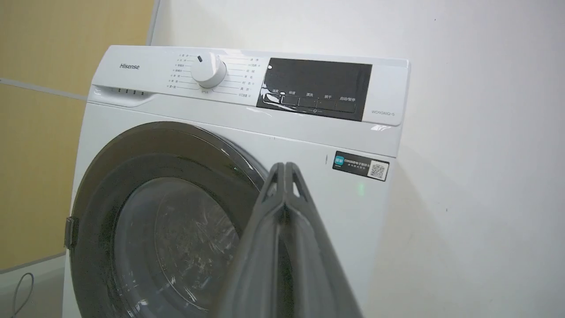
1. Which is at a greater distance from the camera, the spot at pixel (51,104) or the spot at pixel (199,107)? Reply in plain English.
I'd go with the spot at pixel (51,104).
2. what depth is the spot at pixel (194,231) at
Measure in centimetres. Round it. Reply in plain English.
Depth: 40 cm.
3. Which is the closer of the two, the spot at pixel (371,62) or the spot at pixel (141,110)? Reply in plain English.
The spot at pixel (371,62), by the look of it.
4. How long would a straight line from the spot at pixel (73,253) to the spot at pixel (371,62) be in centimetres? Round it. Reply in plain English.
Just about 62 cm.
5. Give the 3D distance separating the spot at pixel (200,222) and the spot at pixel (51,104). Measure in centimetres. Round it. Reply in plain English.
It's about 88 cm.
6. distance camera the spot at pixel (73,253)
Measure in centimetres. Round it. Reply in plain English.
That's 40 cm.
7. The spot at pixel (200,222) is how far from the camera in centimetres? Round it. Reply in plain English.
Somewhere near 39 cm.
